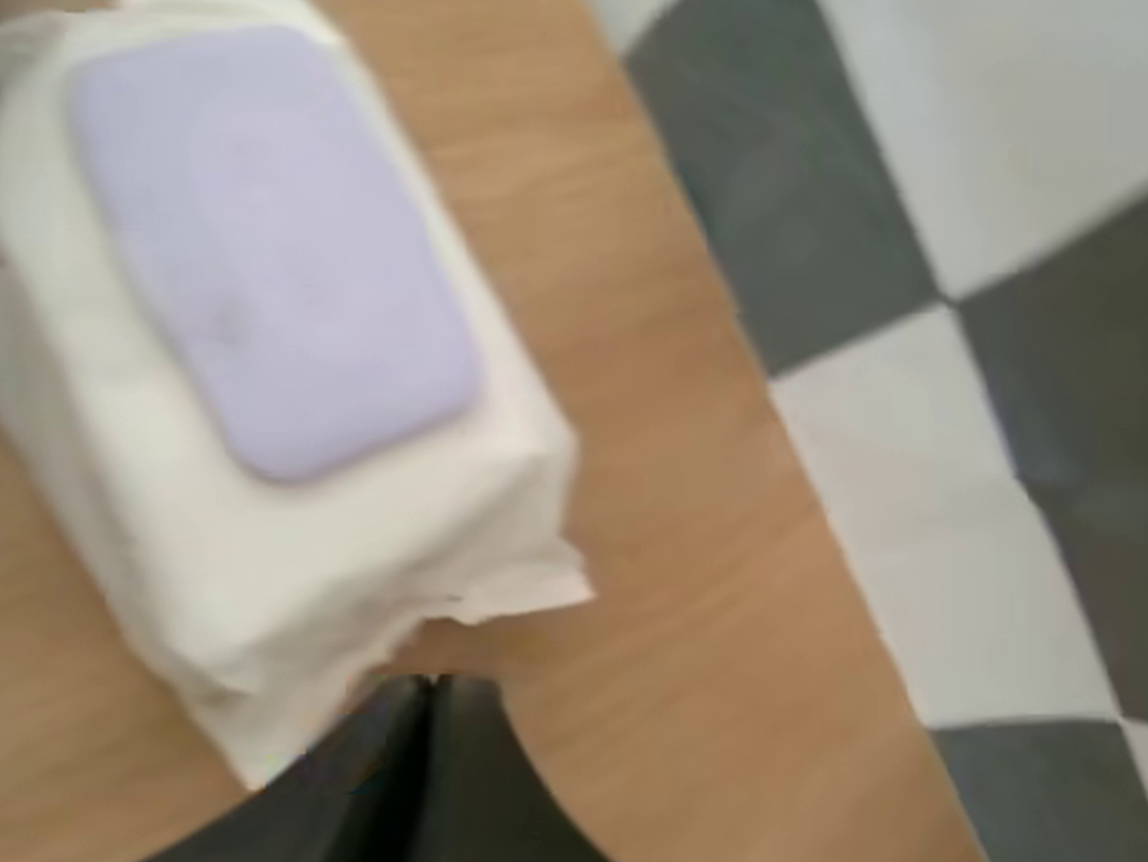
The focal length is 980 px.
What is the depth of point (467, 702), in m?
0.11
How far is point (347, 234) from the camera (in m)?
0.22
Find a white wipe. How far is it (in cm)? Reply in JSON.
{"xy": [259, 595], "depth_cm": 21.3}
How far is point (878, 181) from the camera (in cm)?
34.5
